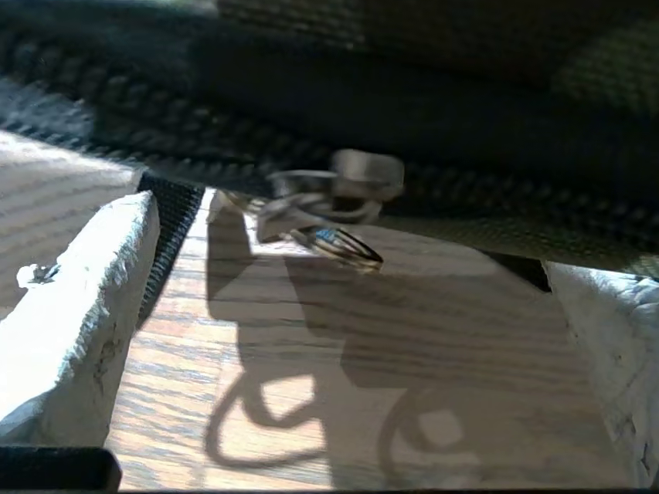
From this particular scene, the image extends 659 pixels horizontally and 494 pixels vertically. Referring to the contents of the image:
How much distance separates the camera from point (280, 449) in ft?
0.752

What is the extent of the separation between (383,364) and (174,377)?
93 millimetres

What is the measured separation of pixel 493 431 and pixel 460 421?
0.052 feet

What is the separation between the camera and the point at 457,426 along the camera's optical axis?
23.0 cm

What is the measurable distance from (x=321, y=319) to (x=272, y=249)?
3.8 cm

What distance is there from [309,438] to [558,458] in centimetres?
11.6

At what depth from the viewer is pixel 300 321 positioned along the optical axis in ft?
0.708

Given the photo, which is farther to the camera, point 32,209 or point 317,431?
point 317,431

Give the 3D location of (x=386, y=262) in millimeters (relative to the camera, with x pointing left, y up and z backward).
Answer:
(-23, -7, -210)

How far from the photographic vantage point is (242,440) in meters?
0.227

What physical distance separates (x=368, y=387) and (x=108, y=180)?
14.2 cm

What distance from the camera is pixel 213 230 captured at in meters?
0.204

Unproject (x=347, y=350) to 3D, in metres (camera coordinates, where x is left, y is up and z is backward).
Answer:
(-0.007, -0.045, -0.220)

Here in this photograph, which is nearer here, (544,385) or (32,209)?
(32,209)

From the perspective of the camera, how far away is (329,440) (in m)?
0.229

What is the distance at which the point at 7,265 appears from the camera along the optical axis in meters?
0.203

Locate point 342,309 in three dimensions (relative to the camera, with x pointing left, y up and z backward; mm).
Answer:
(-5, -27, -216)

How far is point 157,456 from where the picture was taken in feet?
0.747

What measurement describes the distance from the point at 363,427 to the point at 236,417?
0.058 meters

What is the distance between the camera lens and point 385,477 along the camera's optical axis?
0.235 meters
